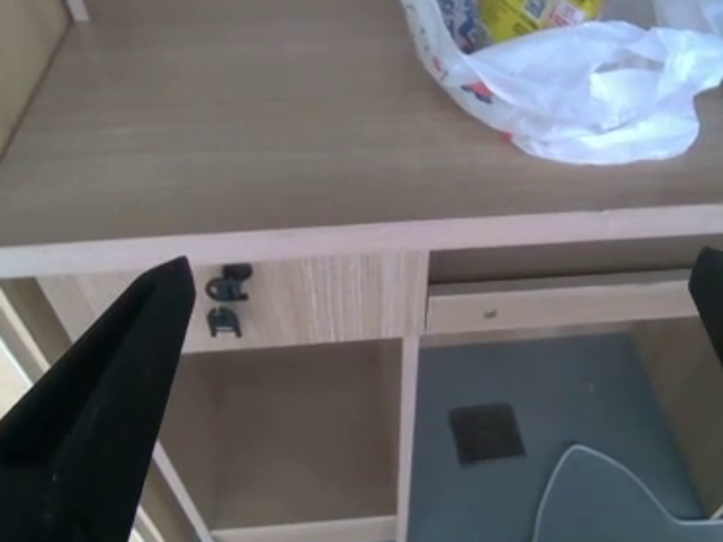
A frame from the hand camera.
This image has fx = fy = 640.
What is the distance between the camera and the spot at x=616, y=375?
1) 111.1 centimetres 2) 67.4 centimetres
1)
What's the depth of the spot at x=67, y=525 in this frame?
1) 2.0 centimetres 2) 4.0 centimetres 3) 15.5 centimetres 4) 7.9 centimetres
4)
closer to camera: the spot at x=626, y=178 or the spot at x=199, y=387?
1) the spot at x=626, y=178 2) the spot at x=199, y=387
1)
Estimate how far from the lens the spot at x=240, y=51 is.
1) 57.1 centimetres 2) 30.8 centimetres
1)
Check which of the spot at x=258, y=515 and the spot at x=421, y=408 is farther from the camera.
1) the spot at x=258, y=515 2) the spot at x=421, y=408
2)
What is the distance between the spot at x=240, y=51 and the spot at x=199, y=387, measured point to point?
1) 179.1 centimetres 2) 45.2 centimetres 3) 90.0 centimetres 4) 22.7 centimetres
2)
